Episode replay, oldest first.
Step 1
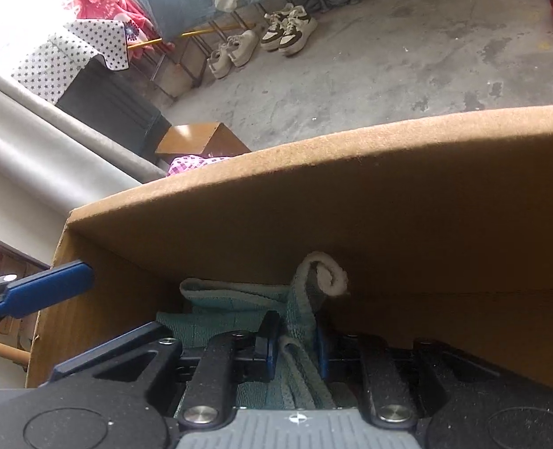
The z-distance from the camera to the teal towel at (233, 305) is 7 inches.
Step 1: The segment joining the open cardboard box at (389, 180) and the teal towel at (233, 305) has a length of 5 inches.
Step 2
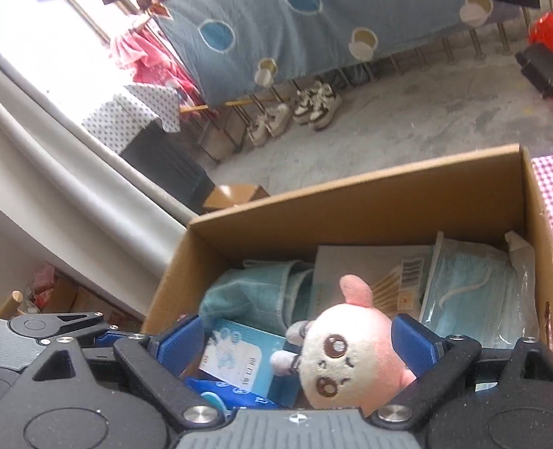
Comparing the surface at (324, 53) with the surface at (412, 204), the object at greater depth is the surface at (324, 53).
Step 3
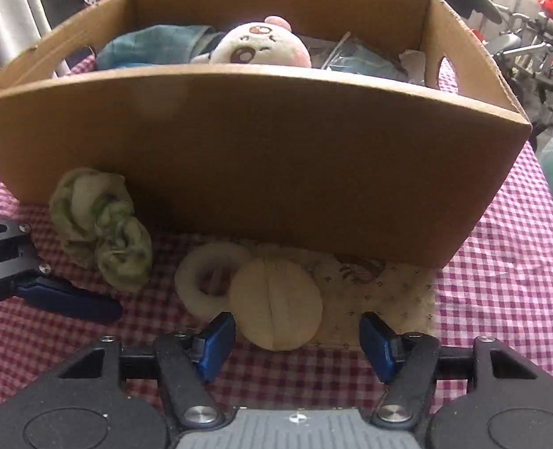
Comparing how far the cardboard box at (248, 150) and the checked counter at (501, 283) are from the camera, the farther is the checked counter.
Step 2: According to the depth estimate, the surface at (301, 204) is 13 inches from the camera.
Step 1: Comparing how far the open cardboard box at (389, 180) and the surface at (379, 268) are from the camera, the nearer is the open cardboard box at (389, 180).
